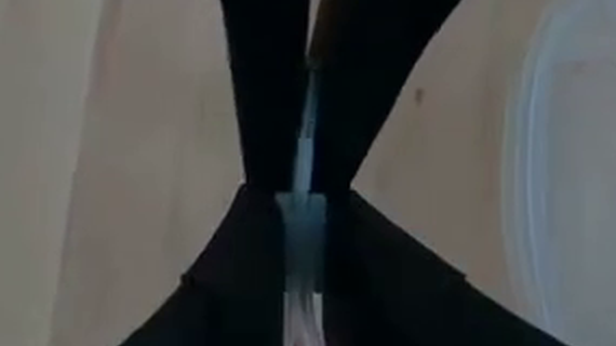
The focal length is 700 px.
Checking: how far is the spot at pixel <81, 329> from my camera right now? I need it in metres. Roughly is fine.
around 0.30 m
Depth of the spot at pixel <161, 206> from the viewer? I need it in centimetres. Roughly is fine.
around 30 cm
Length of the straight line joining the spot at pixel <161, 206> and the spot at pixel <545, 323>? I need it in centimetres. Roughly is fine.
around 17 cm
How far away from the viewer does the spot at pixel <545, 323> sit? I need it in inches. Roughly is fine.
around 12 in
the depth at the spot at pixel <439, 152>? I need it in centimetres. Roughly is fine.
around 31 cm
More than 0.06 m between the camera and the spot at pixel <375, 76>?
yes
